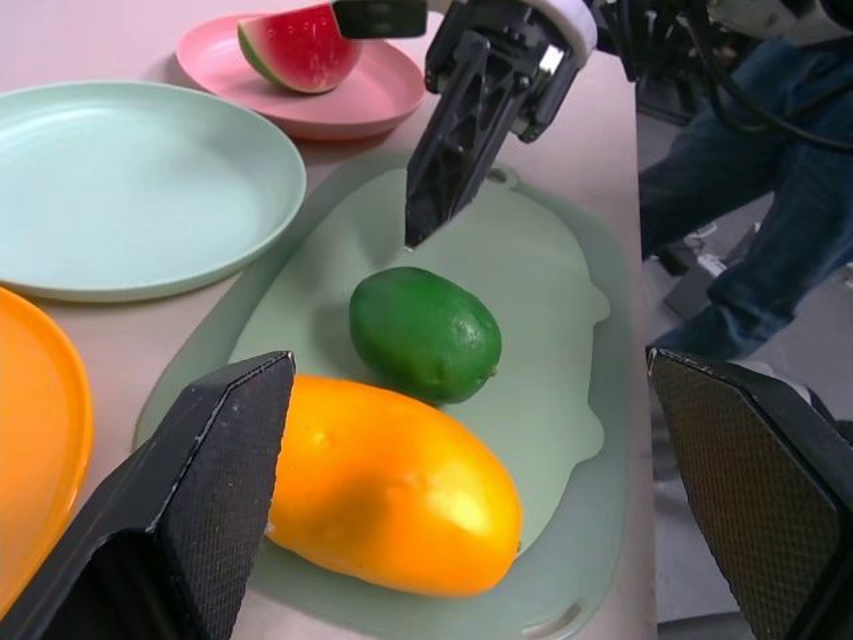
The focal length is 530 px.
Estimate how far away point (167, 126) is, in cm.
30.4
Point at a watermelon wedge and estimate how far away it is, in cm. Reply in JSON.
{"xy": [297, 47], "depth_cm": 34.4}
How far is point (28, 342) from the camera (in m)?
0.181
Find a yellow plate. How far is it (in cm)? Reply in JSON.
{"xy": [45, 400], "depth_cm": 17.0}
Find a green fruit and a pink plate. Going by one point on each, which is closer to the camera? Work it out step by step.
Green fruit: pixel (421, 332), depth ≈ 19.0 cm
Pink plate: pixel (380, 94), depth ≈ 38.9 cm
Depths: 19.0 < 38.9
Closer: green fruit
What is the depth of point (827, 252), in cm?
82.5
